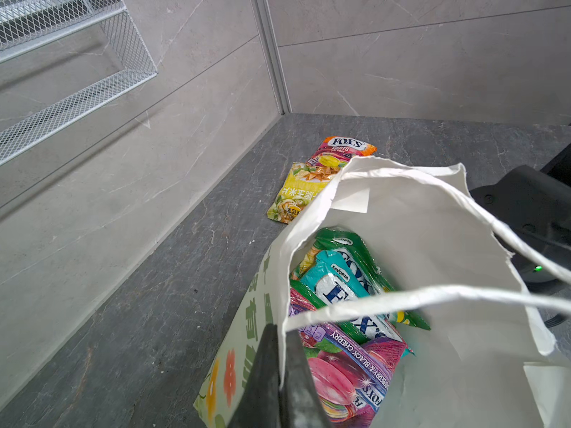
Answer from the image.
The purple packet at pixel (346, 370) appears at a camera distance of 21.7 cm.
The range from the camera to the point at (208, 136) is 62.9 cm.
Going straight from the point at (22, 148) to the purple packet at pixel (346, 370) covers 42.8 cm.
Given the point at (337, 65) and the point at (175, 120), the farther one from the lens is the point at (337, 65).
From the viewpoint of this photo, the point at (22, 148) is 28.1 cm away.
Between the point at (476, 72) and the point at (263, 377), the one that comes first in depth is the point at (263, 377).
Going straight from the point at (175, 120) to the point at (208, 136) covers 9.7 cm.
